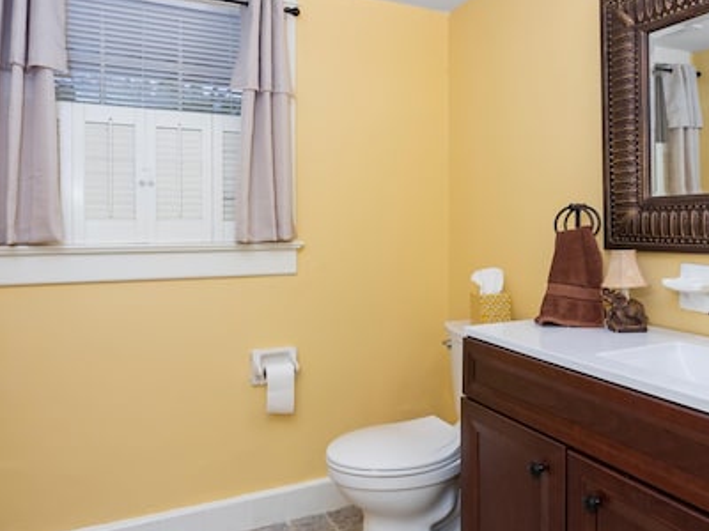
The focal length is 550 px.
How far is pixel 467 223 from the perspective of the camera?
2515mm

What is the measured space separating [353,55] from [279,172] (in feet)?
2.18

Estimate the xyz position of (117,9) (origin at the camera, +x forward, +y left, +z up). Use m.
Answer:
(2.08, 0.89, 0.97)

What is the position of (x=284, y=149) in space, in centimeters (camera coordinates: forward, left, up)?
(222, 28, 47)

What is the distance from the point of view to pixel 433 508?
193 cm

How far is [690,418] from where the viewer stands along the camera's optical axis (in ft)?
3.44

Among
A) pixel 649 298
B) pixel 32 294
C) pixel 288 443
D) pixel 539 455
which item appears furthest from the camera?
pixel 288 443

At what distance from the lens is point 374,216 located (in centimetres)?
252

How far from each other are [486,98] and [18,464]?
2.28 metres

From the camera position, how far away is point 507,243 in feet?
7.38

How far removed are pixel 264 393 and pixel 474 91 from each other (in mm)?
1606

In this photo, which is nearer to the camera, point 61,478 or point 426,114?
point 61,478

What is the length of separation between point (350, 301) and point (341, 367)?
11.5 inches

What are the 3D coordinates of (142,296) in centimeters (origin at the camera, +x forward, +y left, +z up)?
(216, 80, -11)

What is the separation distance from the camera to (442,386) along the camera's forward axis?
270 cm

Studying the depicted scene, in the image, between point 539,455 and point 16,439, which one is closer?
point 539,455

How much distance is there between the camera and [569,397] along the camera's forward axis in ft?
4.37

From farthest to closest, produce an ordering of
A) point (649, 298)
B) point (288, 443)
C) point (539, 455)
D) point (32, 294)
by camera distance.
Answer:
point (288, 443), point (32, 294), point (649, 298), point (539, 455)

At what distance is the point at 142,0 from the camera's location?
2107mm

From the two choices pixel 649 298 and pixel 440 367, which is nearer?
pixel 649 298

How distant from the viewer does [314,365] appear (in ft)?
8.01

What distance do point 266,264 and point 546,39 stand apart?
1419 mm

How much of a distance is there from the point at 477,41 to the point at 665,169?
1125 mm
